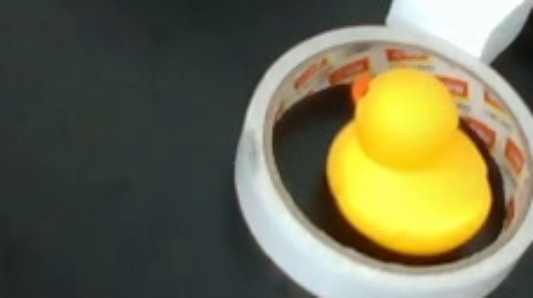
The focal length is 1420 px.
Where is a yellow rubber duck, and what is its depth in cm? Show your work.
Location: (405, 177)
Edges: (361, 86), (446, 251)
Span in the image = √((446 − 361)² + (251 − 86)²) = 186 px
True span ≈ 5.4 cm
Depth = focal length × true span / span in the image = 1420 × 5.4 / 186 = 41.2 cm
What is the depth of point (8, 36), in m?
0.430
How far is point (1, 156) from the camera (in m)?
0.408
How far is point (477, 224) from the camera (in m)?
0.421
